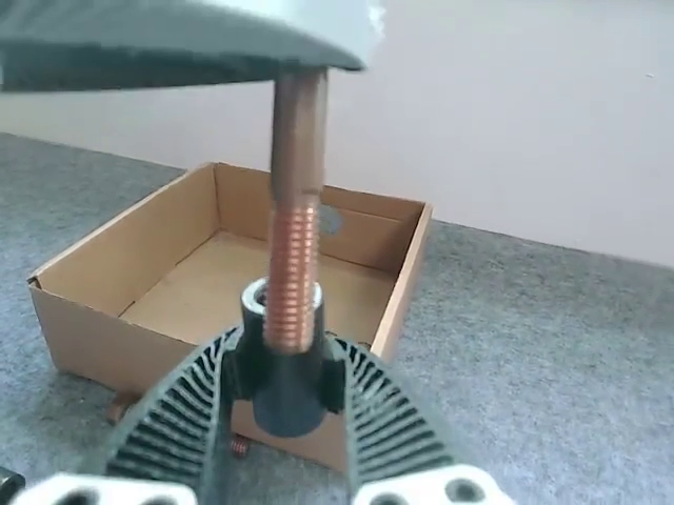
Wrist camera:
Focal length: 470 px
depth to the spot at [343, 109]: 44.9 centimetres
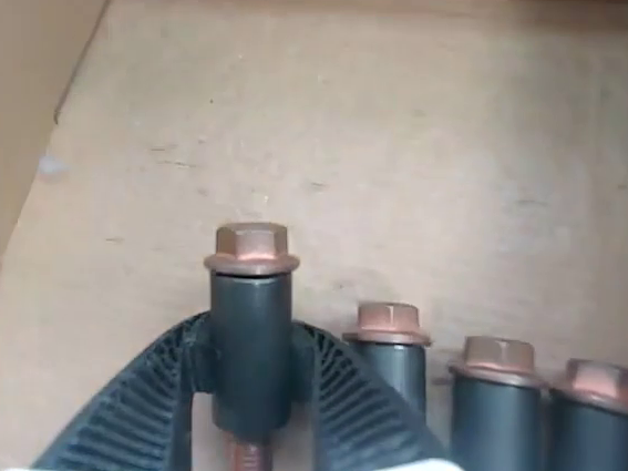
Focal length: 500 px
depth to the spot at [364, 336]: 12.6 centimetres
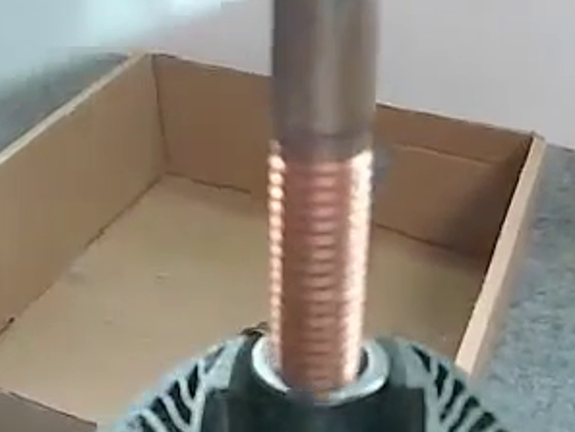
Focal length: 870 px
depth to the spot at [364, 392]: 11.0 centimetres
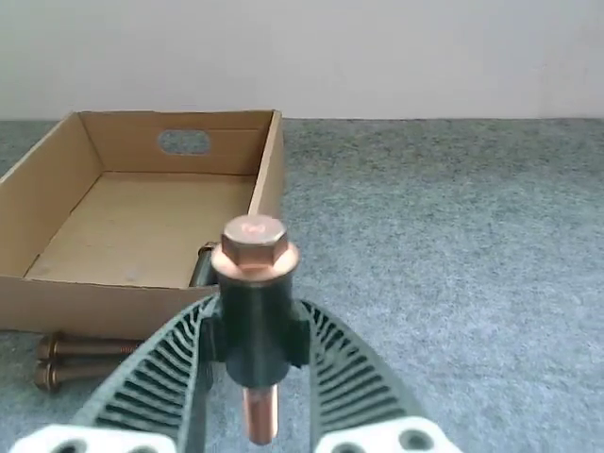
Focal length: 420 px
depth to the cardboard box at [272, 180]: 31.9 centimetres
